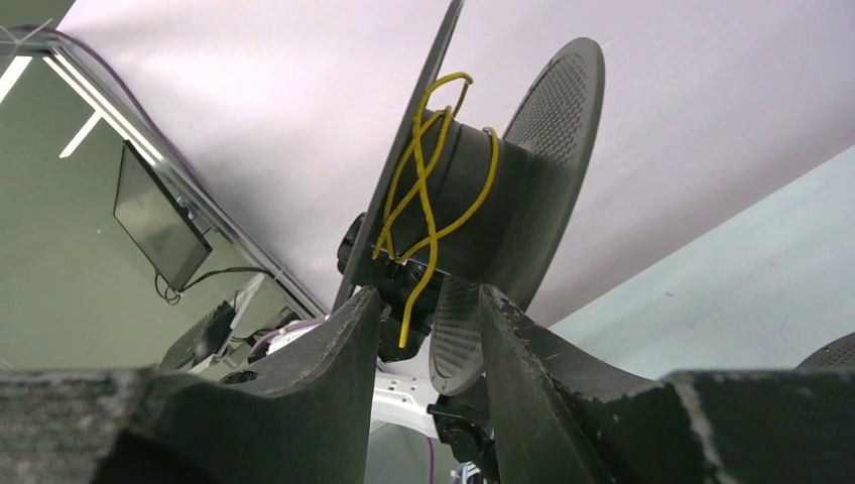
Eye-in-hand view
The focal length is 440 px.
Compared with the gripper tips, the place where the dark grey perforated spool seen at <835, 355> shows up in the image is lower.
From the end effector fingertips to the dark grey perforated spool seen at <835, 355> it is 16 inches.
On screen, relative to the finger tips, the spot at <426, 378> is lower.
